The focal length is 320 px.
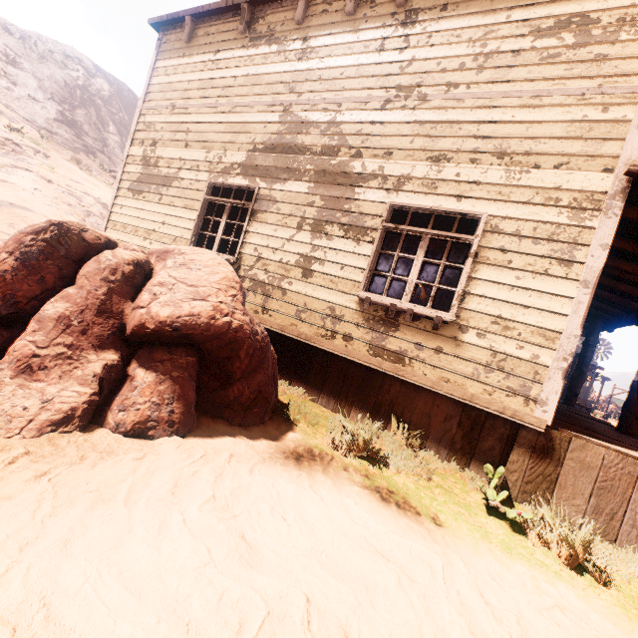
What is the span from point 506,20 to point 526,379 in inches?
194

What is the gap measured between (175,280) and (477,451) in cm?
421

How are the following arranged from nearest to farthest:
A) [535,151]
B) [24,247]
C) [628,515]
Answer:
1. [24,247]
2. [628,515]
3. [535,151]

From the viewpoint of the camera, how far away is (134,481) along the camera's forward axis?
2123mm

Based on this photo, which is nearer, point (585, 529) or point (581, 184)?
point (585, 529)

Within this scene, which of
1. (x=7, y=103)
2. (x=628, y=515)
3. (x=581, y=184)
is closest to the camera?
(x=628, y=515)

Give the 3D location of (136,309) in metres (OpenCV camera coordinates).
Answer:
(-1.76, -0.09, 3.06)

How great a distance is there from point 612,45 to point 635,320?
6040 mm

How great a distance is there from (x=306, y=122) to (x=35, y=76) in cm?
4401

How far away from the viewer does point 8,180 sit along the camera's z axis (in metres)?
15.6

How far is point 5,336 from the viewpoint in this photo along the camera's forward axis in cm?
292

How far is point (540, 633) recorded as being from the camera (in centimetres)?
193

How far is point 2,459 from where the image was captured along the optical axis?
195 cm

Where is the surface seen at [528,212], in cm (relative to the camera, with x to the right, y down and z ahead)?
(267, -135, 406)

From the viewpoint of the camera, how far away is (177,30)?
783 cm

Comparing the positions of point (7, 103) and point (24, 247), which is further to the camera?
point (7, 103)

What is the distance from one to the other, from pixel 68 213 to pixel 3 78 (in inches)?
1121

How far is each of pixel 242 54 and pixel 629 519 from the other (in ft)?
31.8

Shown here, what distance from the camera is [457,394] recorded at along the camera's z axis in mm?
4094

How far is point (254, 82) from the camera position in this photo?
6469mm

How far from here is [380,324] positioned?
4.75 m

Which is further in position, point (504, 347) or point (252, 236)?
point (252, 236)

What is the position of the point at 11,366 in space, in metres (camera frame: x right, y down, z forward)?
(-2.48, 0.38, 2.57)
